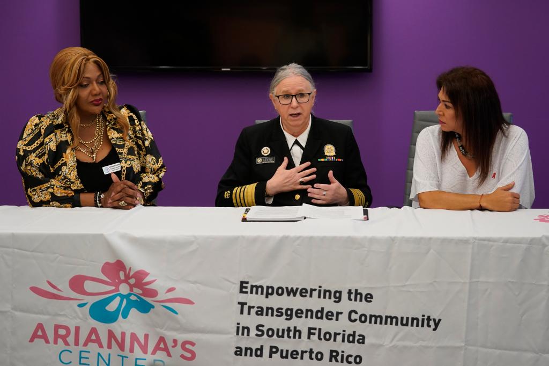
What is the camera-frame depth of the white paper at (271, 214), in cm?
204.5
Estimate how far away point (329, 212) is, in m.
2.064
